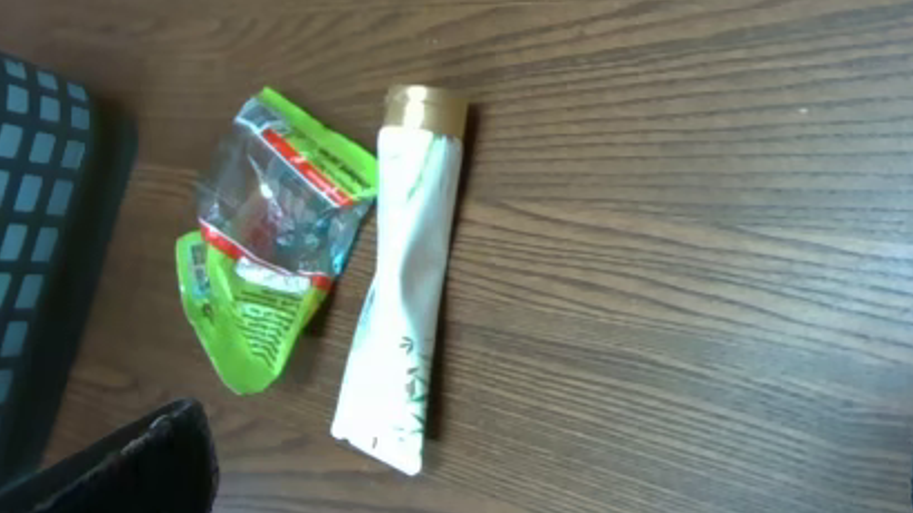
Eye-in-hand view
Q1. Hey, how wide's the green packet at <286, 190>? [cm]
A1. 10.4 centimeters.

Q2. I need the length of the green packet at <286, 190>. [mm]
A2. 157 millimeters.

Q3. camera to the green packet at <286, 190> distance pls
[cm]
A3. 45.9 centimeters.

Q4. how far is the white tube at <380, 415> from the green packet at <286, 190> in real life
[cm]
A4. 15.6 centimeters.

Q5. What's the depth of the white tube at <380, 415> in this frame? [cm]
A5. 40.1 centimeters.

